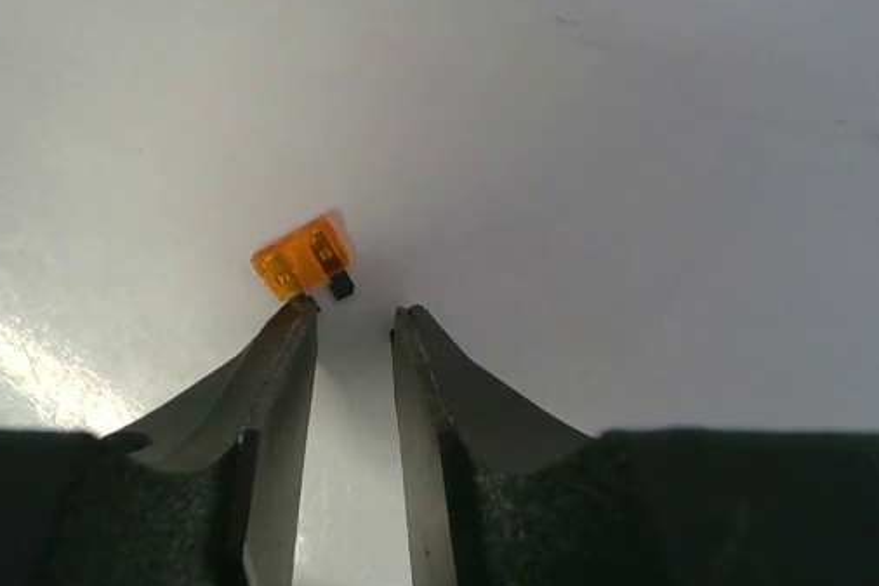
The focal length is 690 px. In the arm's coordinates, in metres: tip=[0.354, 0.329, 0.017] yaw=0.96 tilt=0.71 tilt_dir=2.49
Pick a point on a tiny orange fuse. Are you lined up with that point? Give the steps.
Tiny orange fuse: at (310, 258)
Going straight down, the gripper lands at: (340, 314)
Gap right in the image ~ -0.006 m
Gap up in the image ~ 0.013 m
Image right, in the arm's axes = (cos(yaw), sin(yaw)) = (cos(0.96), sin(0.96)) = (0.574, 0.819)
Image up, in the arm's axes = (-sin(yaw), cos(yaw)) = (-0.819, 0.574)
Move = gap right * image right + gap up * image up = -0.006 * (0.574, 0.819) + 0.013 * (-0.819, 0.574) = (-0.014, 0.003) m
Goal = tip + move = (0.354, 0.329) + (-0.014, 0.003) = (0.340, 0.332) m
Distance to move = sqrt((-0.014)**2 + 0.003**2) = 0.014 m
Lined up (within 0.02 m)? 0.014 < 0.02, so yes
